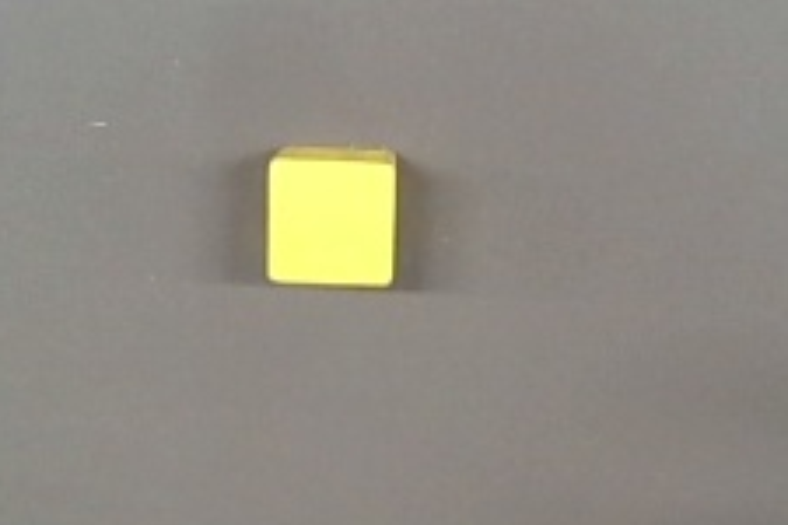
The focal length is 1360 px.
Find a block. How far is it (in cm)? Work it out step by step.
Pixel: (327, 190)
Edge pixels: (329, 286), (335, 149)
Apparent size = sqrt((335 - 329)^2 + (286 - 149)^2) = 137 px
True size ≈ 5.4 cm
Distance = focal length * true size / apparent size = 1360 * 5.4 / 137 = 53.6 cm
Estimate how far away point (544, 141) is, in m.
0.58
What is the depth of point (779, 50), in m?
0.57
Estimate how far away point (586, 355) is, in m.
0.60
